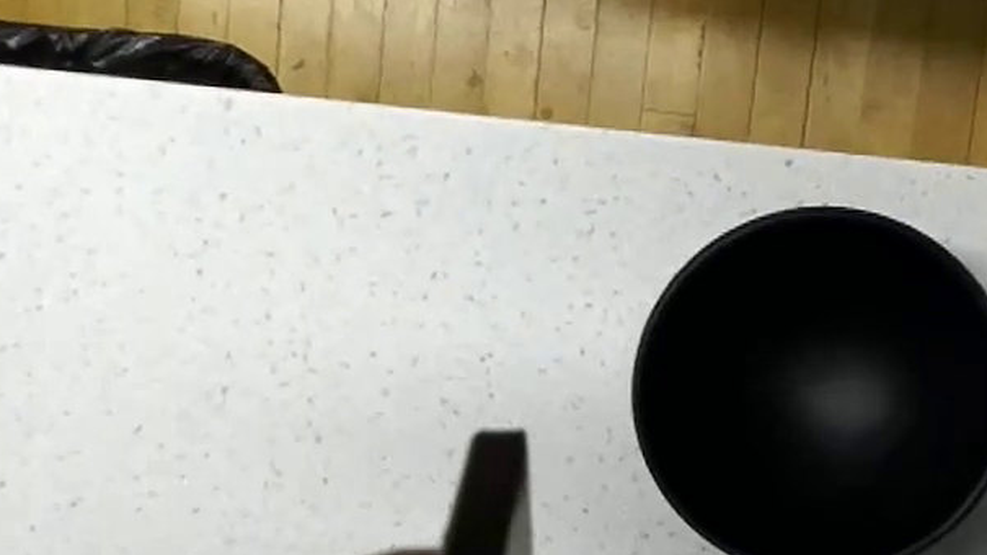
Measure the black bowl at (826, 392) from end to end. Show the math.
Real size ≈ 12.3 cm
Endpoints: (690, 526), (957, 259)
Apparent size = √((957 - 690)² + (526 - 259)²) = 378 px
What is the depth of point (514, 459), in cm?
14.8
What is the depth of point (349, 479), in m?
0.470
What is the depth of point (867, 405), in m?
0.438
